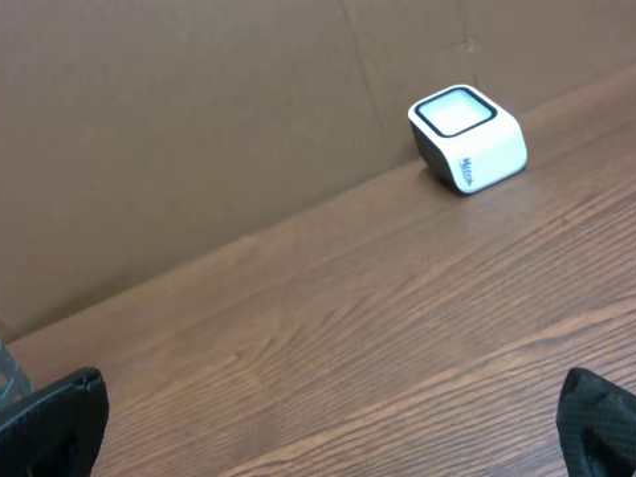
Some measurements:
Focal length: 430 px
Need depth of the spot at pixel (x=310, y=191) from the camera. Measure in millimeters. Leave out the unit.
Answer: 647
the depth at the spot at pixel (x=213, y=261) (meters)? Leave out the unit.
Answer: 0.611
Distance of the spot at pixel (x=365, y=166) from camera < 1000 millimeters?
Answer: Yes.
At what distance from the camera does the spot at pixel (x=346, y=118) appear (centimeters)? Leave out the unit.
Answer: 60.4
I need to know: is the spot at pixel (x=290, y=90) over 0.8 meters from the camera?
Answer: No.
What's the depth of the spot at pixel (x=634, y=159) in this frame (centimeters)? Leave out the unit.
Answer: 41.7
